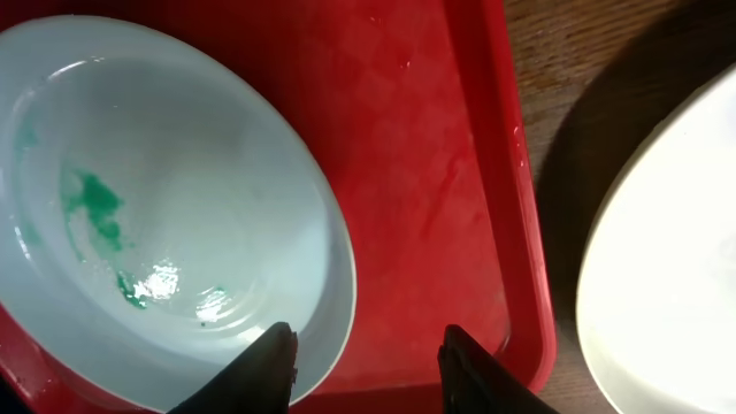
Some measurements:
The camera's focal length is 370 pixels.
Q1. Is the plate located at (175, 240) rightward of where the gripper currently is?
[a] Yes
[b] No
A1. [b]

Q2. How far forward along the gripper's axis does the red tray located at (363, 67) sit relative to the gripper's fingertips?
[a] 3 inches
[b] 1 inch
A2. [a]

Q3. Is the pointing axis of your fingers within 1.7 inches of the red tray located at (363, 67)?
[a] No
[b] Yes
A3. [a]

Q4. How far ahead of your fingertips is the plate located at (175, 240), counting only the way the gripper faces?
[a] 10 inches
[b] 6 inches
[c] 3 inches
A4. [c]

